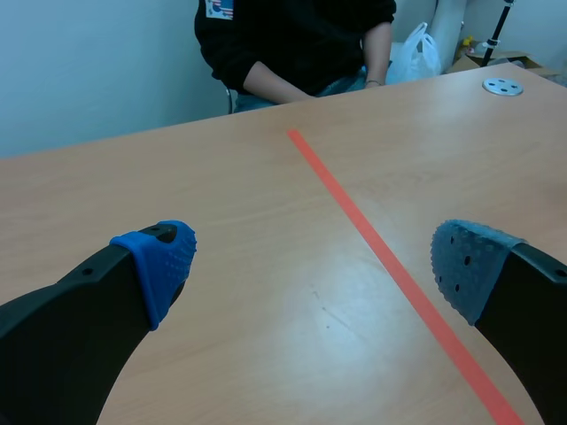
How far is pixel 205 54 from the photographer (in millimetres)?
882

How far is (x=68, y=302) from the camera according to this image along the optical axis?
0.069m

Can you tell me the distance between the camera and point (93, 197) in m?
0.481

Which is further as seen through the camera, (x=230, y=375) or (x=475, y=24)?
(x=475, y=24)

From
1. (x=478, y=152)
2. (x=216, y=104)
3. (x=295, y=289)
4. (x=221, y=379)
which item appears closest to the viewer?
(x=221, y=379)

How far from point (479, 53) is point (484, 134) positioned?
1.990m

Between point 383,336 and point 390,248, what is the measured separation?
11.4cm

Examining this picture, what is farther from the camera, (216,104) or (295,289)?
(216,104)

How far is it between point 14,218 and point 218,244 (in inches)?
11.01

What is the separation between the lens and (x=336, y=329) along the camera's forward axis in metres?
0.341

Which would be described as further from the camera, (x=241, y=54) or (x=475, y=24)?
(x=475, y=24)

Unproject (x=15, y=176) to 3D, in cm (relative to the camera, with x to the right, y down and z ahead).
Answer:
(-40.4, -6.4, 51.3)

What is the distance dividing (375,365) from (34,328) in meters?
0.306

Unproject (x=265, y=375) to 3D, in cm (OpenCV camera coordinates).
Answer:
(-1.9, 14.0, 31.0)

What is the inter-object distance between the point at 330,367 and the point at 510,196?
35.7cm

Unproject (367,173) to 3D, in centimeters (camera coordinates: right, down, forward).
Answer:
(11.9, -6.7, 51.4)

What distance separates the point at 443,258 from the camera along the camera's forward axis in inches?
4.41

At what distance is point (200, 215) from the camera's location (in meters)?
0.454

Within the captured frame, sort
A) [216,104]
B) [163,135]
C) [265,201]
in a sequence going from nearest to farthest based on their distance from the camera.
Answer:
1. [265,201]
2. [163,135]
3. [216,104]

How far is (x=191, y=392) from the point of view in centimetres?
30.1

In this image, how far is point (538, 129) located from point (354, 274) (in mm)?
472

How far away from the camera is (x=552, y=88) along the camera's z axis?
71.3 cm

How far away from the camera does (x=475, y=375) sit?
309 mm
